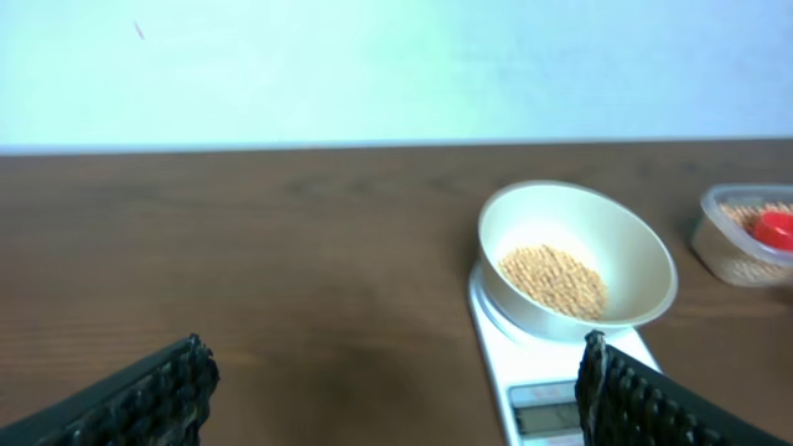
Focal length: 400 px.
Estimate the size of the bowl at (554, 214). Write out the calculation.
Actual size ≈ 15.7 cm
Edge pixels: (481, 261), (672, 261)
Size in the image = 672 - 481 = 191 px
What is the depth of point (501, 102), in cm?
61.0
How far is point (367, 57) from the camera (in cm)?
52.0
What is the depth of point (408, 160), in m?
0.60
